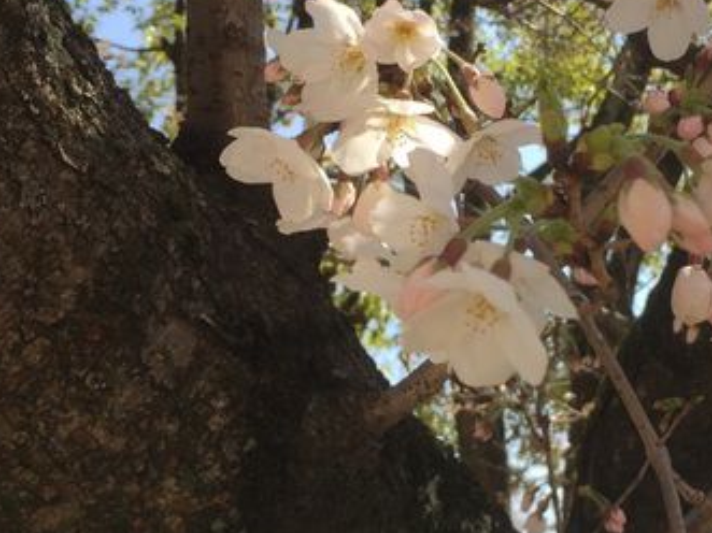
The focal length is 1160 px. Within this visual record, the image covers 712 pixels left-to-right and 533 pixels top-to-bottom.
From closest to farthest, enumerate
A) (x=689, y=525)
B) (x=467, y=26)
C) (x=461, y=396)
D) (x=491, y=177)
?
(x=491, y=177) < (x=689, y=525) < (x=461, y=396) < (x=467, y=26)

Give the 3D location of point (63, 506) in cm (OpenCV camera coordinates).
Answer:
(-29, 24, 117)

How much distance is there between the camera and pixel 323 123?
40.3 inches

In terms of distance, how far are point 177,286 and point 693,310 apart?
0.55 metres

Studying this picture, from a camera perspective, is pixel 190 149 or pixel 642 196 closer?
pixel 642 196

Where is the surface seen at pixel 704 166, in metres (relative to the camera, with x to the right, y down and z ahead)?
(0.25, -0.07, 0.80)

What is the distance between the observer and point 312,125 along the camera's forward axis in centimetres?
104

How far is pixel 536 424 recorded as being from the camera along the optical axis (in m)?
2.87

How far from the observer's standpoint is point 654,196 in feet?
2.44

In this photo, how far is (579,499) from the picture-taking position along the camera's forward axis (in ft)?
7.30

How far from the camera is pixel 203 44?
1.60 meters

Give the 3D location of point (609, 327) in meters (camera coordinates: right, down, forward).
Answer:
(0.68, 0.16, 3.04)

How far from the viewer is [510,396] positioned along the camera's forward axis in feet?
9.59

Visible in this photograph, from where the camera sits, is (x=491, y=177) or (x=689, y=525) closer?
(x=491, y=177)

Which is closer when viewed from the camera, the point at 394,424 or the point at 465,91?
the point at 465,91

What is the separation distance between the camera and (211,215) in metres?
1.34

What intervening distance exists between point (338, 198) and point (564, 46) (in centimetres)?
350

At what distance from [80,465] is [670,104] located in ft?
2.15

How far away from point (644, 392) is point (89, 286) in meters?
1.17

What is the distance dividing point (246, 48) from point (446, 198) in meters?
0.85

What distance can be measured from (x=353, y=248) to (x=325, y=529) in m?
0.49

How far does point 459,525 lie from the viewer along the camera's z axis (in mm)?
1469

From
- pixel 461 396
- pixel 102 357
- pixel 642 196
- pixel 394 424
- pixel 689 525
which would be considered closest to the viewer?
pixel 642 196
